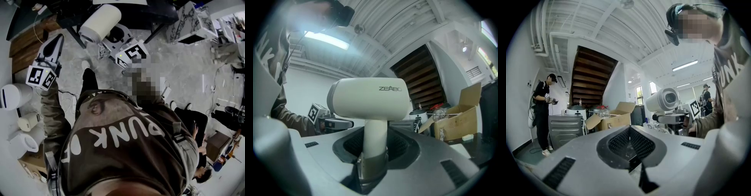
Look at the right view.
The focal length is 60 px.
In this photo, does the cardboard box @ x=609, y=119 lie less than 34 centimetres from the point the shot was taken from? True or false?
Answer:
False.
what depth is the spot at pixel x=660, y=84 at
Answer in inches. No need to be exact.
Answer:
Around 161 inches.
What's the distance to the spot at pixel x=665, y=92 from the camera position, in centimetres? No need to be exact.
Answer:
Around 16 centimetres.
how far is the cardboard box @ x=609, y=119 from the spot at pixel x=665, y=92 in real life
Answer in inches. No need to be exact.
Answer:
Around 35 inches.
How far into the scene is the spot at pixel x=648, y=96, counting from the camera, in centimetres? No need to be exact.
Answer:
Around 200 centimetres.
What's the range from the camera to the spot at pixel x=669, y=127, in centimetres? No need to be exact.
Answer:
Around 19 centimetres.
